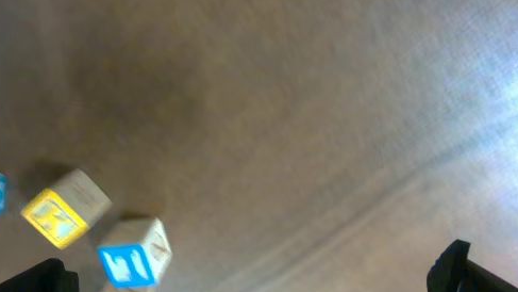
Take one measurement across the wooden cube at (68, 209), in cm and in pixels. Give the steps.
Physical size ≈ 3.2 cm
Edges: (49, 189), (86, 229)
Apparent size = √((86 - 49)² + (229 - 189)²) = 54 px
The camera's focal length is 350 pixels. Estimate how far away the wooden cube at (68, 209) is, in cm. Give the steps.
Distance from the camera = focal length × physical size / apparent size = 350 × 3.2 / 54 = 20.7 cm
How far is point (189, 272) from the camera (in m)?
0.24
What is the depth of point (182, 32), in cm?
18.7
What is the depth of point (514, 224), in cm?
20.2
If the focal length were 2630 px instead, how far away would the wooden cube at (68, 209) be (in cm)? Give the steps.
Distance from the camera = focal length × physical size / apparent size = 2630 × 3.2 / 54 = 155.9 cm
